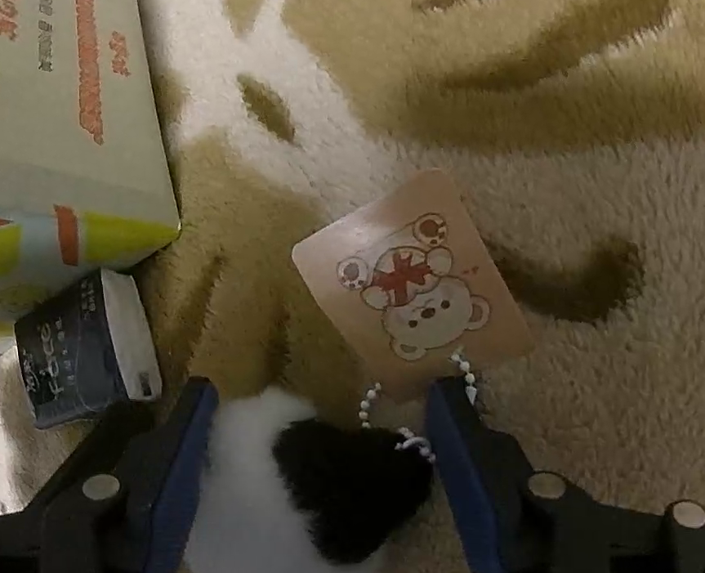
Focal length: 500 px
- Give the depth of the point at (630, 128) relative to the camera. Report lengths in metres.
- The camera sees the point at (630, 128) at a depth of 0.102 metres.
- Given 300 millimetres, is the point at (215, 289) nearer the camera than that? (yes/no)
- Yes.
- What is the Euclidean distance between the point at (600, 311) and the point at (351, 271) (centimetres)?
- The distance of the point at (600, 311) from the point at (351, 271) is about 5.9 centimetres.
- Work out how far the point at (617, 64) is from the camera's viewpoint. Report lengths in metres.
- From the viewpoint of this photo, the point at (617, 64) is 0.103 metres away.
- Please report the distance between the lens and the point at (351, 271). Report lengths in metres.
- Relative to the camera, the point at (351, 271) sits at a depth of 0.120 metres.
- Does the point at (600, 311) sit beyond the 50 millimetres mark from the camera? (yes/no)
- Yes.
